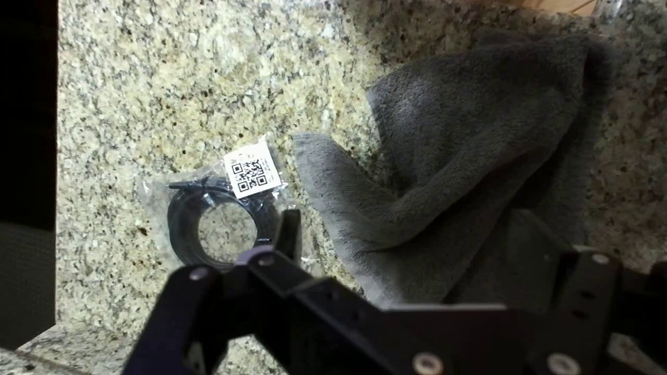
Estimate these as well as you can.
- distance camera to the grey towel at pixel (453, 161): 35 cm
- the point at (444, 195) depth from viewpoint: 35 cm
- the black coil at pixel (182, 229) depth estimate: 45 cm
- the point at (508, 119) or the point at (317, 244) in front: The point at (508, 119)
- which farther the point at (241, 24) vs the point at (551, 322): The point at (241, 24)
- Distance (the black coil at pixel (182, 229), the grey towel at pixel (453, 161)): 31 cm
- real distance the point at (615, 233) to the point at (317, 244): 31 cm
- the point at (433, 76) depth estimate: 37 cm
